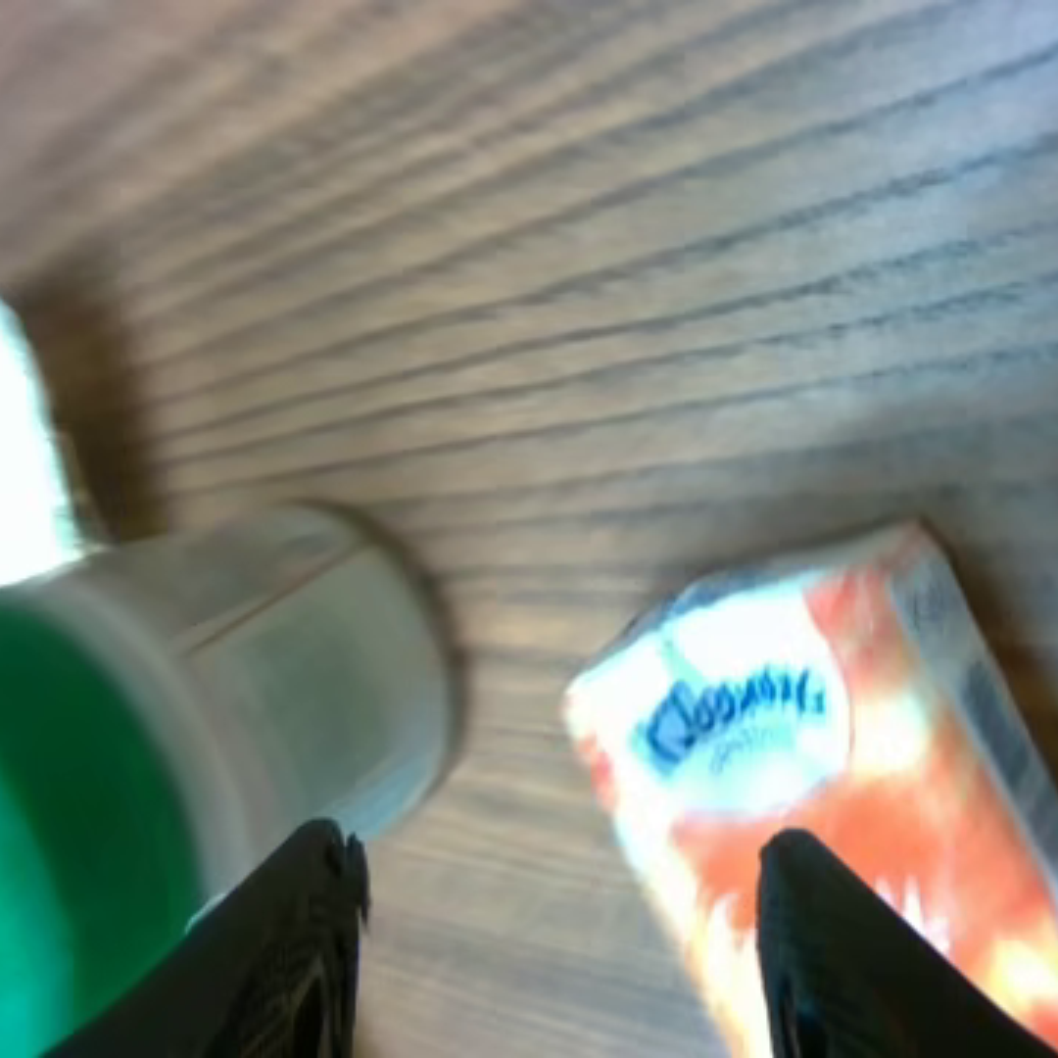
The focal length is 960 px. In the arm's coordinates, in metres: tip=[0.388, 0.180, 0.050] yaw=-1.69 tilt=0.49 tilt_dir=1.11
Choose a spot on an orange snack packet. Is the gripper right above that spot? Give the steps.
Orange snack packet: pixel (789, 703)
Where the gripper would land: (701, 731)
Error right in the picture ≈ 0.011 m
Error up in the picture ≈ 0.006 m
Picture right, in the arm's axes = (cos(yaw), sin(yaw)) = (cos(-1.69), sin(-1.69)) = (-0.119, -0.993)
Picture up, in the arm's axes = (-sin(yaw), cos(yaw)) = (0.993, -0.119)
Move = error right * picture right + error up * picture up = 0.011 * (-0.119, -0.993) + 0.006 * (0.993, -0.119) = (0.005, -0.012) m
Goal = tip + move = (0.388, 0.180) + (0.005, -0.012) = (0.393, 0.168) m
Distance to move = sqrt(0.005^2 + (-0.012)^2) = 0.013 m
Lined up (within 0.02 m)? 0.013 < 0.02, so yes
